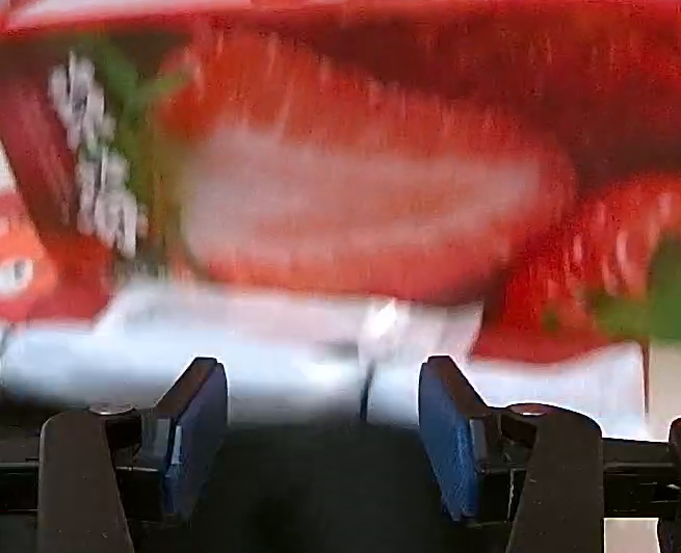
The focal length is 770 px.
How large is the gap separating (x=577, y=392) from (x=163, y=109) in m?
0.174

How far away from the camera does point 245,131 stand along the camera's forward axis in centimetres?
26.8

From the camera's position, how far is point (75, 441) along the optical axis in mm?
88

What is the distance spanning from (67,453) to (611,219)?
198 mm

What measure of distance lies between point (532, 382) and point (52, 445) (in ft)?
0.471

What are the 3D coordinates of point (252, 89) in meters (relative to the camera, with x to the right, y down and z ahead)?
(-0.030, -0.062, 0.256)

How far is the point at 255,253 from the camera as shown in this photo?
0.306m

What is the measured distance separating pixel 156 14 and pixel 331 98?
6.8 cm

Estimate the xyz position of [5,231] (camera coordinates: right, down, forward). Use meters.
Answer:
(-0.189, -0.023, 0.412)

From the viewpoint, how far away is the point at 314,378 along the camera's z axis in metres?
0.227

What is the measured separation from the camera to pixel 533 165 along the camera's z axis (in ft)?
0.778

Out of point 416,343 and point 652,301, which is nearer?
point 652,301

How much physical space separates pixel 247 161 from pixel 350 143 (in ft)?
0.138

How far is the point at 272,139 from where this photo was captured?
0.266 m

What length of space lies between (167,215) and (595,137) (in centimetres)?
17.1

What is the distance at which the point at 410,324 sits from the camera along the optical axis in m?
0.288

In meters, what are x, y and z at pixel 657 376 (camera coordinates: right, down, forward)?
(0.110, 0.037, 0.256)

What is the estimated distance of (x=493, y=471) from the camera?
0.312 feet

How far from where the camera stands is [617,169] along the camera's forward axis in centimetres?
22.7
